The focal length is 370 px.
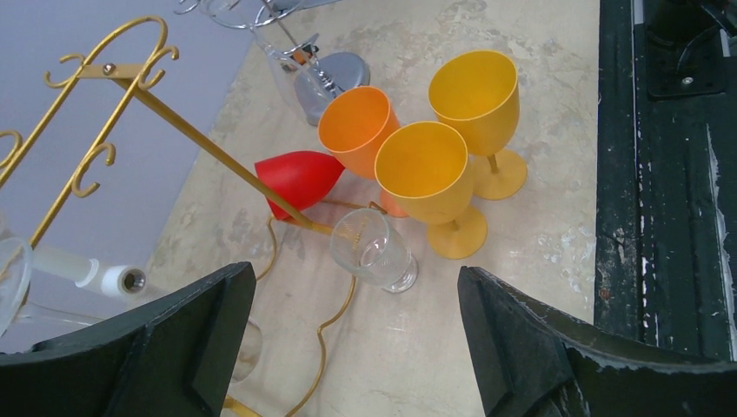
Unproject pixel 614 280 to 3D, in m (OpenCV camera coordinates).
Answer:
(0.243, 0.070, 0.376)

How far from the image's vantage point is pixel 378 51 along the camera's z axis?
67.2cm

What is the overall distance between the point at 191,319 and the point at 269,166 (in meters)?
0.40

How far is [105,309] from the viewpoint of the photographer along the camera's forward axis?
617 mm

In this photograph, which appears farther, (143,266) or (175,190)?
(175,190)

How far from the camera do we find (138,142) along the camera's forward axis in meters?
0.65

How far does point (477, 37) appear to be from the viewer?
0.59 metres

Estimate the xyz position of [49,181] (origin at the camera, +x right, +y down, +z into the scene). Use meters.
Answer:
(-0.480, -0.045, 0.544)

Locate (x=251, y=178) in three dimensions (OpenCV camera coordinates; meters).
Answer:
(-0.128, -0.035, 0.389)

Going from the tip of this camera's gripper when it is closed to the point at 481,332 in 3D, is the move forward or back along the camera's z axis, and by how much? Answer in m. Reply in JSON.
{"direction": "back", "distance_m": 0.032}

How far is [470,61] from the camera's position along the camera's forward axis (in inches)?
14.37

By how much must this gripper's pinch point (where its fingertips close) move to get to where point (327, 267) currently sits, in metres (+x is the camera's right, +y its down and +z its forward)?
(-0.057, 0.052, 0.367)

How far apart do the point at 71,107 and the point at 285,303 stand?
1.468 ft

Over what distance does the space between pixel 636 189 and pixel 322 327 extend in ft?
1.25

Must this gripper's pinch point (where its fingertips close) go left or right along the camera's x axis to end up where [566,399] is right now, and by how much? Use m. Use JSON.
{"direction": "right", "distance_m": 0.043}

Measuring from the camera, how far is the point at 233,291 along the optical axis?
126 mm

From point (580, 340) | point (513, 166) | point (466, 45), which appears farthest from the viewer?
point (466, 45)

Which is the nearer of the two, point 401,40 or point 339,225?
point 339,225

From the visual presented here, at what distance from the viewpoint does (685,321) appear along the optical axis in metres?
0.34

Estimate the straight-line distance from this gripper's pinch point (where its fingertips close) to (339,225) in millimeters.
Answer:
255

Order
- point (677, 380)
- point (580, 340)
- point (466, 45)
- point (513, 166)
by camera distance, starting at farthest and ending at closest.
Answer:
1. point (466, 45)
2. point (513, 166)
3. point (580, 340)
4. point (677, 380)

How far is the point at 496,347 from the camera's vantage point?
0.10 metres

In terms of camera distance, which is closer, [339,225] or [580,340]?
[580,340]

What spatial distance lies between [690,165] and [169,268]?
2.442 feet

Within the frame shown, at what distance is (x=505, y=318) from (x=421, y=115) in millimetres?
506

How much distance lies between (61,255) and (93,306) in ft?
0.89

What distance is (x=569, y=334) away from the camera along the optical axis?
79mm
